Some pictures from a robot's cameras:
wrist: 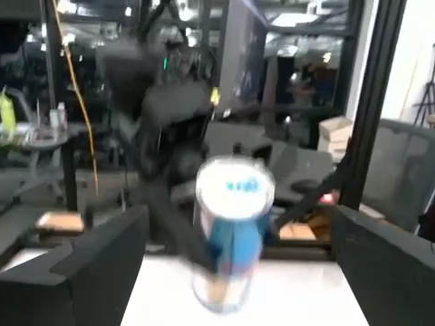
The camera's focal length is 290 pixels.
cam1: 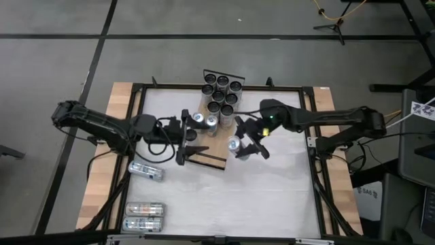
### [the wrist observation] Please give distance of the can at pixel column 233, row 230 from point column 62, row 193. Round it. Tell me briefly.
Somewhere around 2.9 m.

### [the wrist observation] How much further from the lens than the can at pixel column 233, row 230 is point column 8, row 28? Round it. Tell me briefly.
Approximately 2.6 m.

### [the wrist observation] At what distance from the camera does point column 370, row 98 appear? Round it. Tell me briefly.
Roughly 0.6 m from the viewpoint.

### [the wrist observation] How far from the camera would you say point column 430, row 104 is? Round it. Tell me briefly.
3.0 m, roughly.

